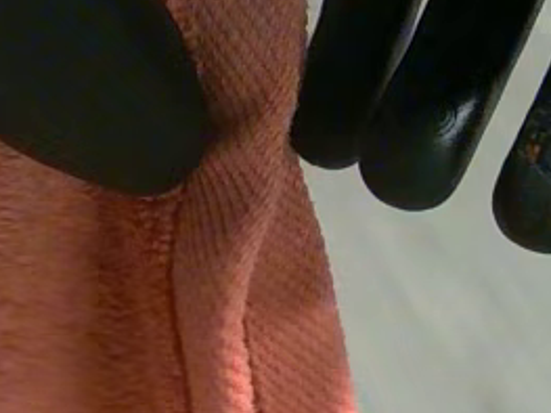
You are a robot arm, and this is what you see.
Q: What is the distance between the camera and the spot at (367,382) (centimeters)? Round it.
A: 55 cm
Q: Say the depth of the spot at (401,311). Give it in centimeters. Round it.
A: 55 cm
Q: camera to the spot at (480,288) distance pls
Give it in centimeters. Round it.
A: 54 cm
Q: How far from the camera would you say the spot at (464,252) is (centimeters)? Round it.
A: 54 cm
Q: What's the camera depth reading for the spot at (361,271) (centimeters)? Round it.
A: 56 cm
